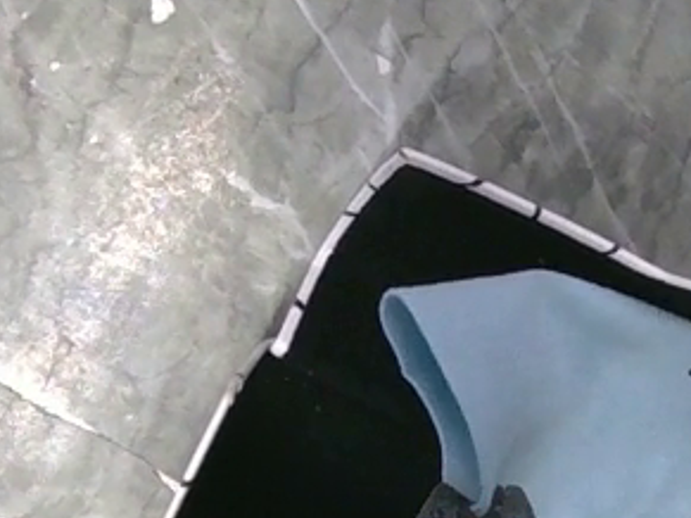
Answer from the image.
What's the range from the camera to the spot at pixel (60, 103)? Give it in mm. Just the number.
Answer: 180
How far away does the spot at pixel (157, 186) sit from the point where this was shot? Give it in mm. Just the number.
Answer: 182
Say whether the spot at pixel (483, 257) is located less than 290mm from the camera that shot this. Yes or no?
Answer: Yes
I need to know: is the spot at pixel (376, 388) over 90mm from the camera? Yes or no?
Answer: Yes
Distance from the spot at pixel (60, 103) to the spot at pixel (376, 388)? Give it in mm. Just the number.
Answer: 71
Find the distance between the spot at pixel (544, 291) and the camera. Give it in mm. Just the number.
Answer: 161
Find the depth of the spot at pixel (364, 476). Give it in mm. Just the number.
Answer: 194
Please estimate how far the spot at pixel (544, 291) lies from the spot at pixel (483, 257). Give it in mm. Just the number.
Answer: 23
